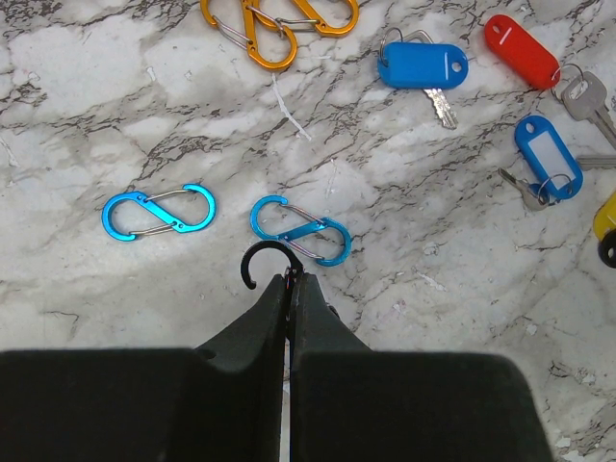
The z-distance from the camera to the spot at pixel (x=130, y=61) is 6.9 inches.
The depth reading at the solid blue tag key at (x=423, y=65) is 7.3 inches.
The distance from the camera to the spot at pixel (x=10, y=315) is 6.8 inches.
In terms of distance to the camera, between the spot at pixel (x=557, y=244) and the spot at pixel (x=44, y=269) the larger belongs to the spot at pixel (x=557, y=244).
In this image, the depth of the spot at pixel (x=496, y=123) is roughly 7.8 inches.
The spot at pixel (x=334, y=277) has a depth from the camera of 7.5 inches.
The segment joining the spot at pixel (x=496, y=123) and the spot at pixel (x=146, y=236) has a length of 7.4 inches.
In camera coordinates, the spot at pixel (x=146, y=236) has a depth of 7.0 inches.
